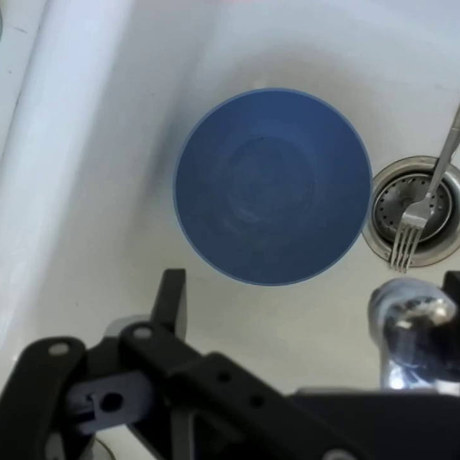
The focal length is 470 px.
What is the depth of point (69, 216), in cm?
30.0
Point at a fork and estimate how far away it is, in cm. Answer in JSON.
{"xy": [452, 137], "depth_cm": 45.3}
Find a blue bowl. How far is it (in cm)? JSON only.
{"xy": [273, 185], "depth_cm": 46.5}
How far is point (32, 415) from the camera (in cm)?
8.7
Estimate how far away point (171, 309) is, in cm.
12.9
